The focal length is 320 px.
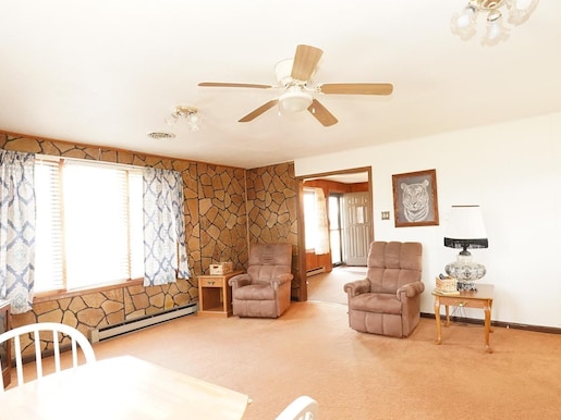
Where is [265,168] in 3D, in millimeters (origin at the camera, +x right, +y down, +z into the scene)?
(-258, -759, 5871)

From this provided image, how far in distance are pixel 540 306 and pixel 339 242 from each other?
5.77 metres

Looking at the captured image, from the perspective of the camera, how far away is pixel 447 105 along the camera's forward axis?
9.74 ft

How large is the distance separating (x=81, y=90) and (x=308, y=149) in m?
2.89

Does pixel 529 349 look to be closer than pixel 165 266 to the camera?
Yes

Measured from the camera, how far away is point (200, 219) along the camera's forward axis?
5.25 meters

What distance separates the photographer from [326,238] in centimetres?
817

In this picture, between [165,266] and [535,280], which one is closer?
[535,280]

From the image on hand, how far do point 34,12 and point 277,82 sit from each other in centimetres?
139

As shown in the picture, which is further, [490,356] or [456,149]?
[456,149]

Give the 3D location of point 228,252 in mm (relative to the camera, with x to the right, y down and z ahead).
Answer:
(-895, 757, 5653)

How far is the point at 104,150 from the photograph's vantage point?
167 inches

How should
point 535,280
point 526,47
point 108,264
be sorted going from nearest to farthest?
point 526,47 < point 535,280 < point 108,264

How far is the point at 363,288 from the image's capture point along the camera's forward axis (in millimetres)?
3850

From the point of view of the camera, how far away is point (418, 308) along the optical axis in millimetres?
3785

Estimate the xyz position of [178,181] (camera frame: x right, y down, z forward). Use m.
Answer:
(-1.51, -0.43, 4.91)

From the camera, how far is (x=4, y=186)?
342cm

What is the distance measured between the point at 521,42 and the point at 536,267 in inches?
103

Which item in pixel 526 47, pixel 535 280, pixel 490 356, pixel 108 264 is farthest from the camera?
pixel 108 264

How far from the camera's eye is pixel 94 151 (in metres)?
4.15

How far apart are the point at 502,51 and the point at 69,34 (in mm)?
2610

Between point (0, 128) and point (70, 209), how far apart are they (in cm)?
102

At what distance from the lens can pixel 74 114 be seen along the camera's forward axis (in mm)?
3059
